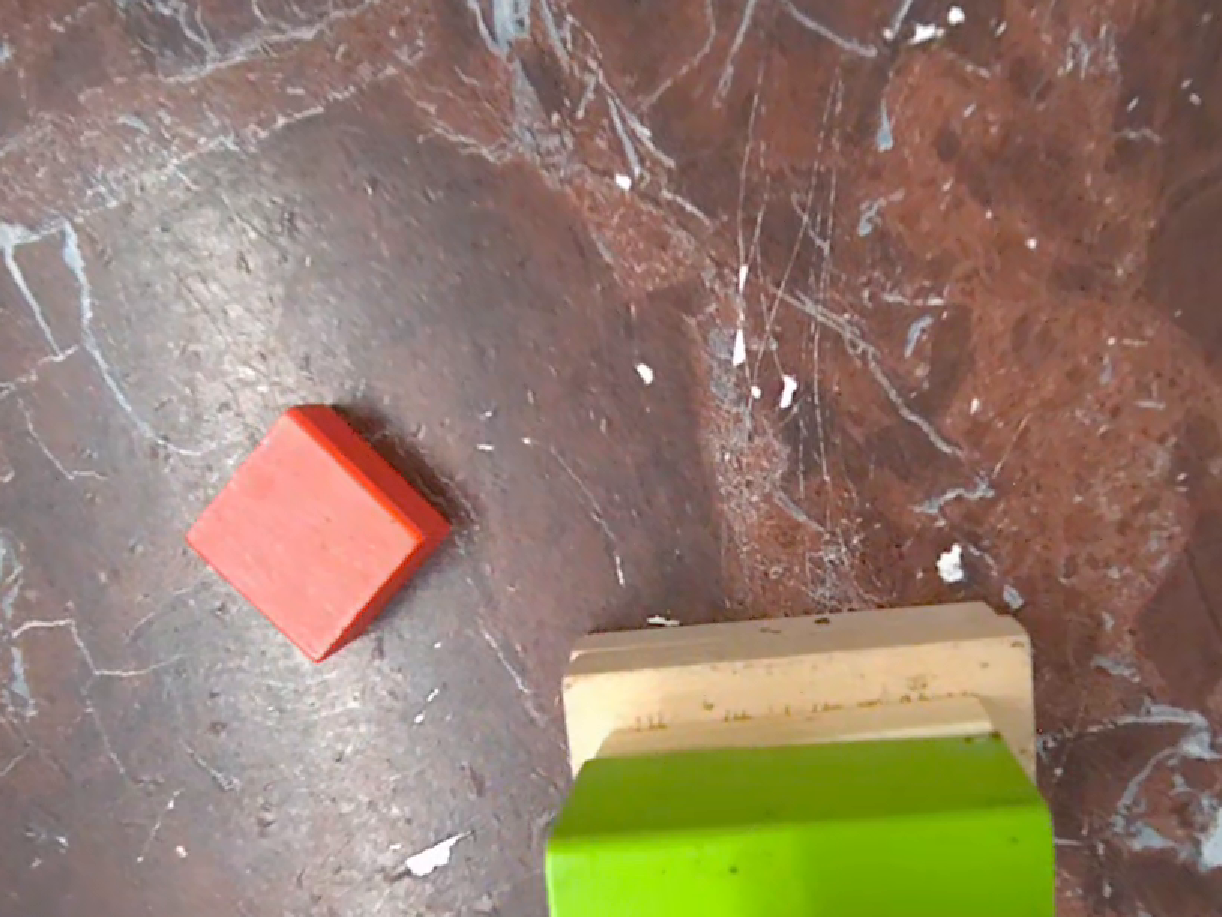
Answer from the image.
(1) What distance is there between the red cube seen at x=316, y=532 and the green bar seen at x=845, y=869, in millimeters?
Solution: Approx. 109 mm.
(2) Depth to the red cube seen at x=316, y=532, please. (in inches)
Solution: Approx. 6.8 in.
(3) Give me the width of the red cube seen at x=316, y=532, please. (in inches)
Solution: Approx. 1.3 in.
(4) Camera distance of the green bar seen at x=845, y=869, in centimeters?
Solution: Approx. 12.0 cm.
